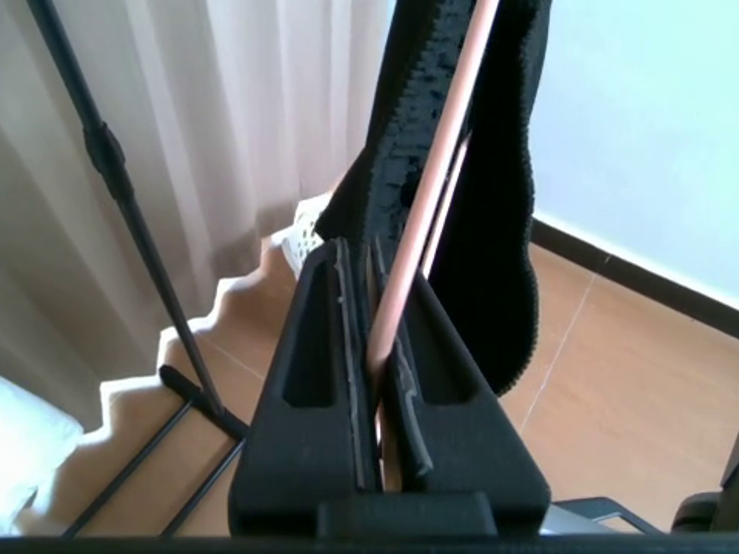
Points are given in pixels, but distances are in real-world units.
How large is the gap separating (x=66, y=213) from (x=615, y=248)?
1353mm

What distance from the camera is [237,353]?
1.276 m

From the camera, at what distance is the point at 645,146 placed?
1.226 meters

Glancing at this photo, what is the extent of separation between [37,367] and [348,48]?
0.955 m

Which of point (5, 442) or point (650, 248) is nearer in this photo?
point (5, 442)

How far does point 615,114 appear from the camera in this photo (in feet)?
3.996

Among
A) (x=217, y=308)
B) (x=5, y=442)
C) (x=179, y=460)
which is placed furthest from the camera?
(x=217, y=308)

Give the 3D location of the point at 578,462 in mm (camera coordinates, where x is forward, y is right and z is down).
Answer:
(1162, 462, 415)

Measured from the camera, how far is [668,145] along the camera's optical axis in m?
1.195

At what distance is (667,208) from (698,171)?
0.121 metres

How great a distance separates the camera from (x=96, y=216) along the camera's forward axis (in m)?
0.816

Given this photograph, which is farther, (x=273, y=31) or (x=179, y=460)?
(x=179, y=460)

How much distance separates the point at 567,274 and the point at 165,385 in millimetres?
1151

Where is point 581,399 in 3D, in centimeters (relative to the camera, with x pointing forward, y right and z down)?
(125.9, 50.7, 29.6)

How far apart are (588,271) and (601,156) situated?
0.358 metres

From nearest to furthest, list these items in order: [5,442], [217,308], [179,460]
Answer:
[5,442] → [179,460] → [217,308]

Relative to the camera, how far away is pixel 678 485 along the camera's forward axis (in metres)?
1.140

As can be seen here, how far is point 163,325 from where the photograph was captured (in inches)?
45.41

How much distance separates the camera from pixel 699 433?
121.7cm

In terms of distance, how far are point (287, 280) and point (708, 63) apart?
106.2 centimetres

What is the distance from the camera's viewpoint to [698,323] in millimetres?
1407

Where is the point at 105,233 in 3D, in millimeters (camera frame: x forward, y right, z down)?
(852, -473, -79)

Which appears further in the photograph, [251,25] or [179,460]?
[179,460]
